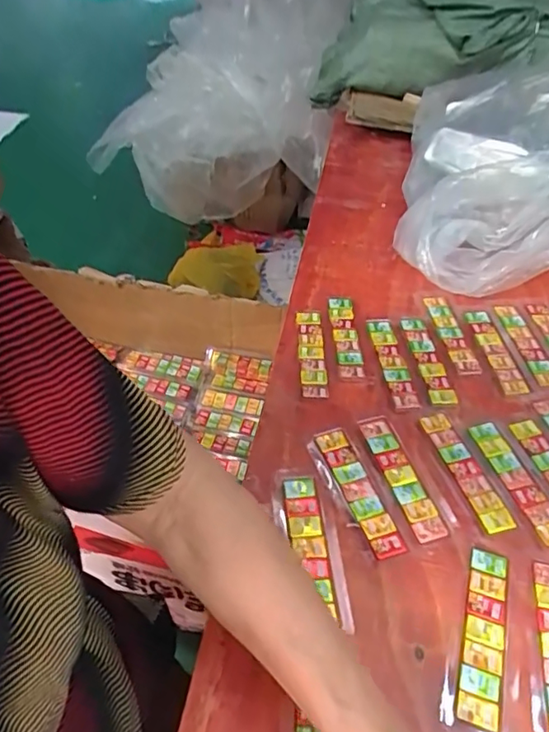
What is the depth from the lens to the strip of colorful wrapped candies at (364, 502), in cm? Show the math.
Opposite edges: (323, 432), (396, 556)
True size across the view ≈ 11.8 cm
Size in the image = √((396 − 323)² + (556 − 432)²) = 144 px
Focal length ≈ 550 px
Distance = focal length × true size / size in the image = 550 × 11.8 / 144 = 45.1 cm
